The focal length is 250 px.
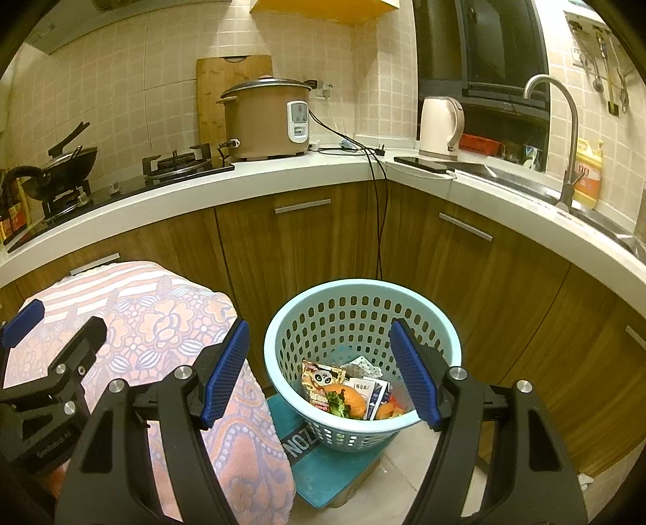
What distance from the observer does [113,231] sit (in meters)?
0.353

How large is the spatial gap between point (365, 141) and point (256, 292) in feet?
2.878

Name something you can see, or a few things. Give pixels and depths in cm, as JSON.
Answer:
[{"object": "wrappers", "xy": [321, 381], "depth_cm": 40.8}, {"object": "basket", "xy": [362, 307], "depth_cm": 44.0}]

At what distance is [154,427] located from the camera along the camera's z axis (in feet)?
0.487

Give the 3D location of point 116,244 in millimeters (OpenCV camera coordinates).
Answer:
(-413, -38, 374)

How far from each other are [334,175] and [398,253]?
0.944ft

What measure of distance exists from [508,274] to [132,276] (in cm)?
69.7

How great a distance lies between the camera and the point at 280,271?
0.620 meters

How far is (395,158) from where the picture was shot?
23.02 inches

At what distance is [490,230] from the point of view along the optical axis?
1.345 feet

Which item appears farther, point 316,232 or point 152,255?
point 316,232

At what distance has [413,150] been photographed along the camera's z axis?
973 mm

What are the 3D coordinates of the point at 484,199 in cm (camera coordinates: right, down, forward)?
(31.1, -12.2, 39.2)

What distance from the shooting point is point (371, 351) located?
47.8 centimetres

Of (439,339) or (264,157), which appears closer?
(439,339)

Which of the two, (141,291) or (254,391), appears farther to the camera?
(141,291)

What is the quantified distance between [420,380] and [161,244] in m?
0.517

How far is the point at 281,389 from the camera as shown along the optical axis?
0.249 metres
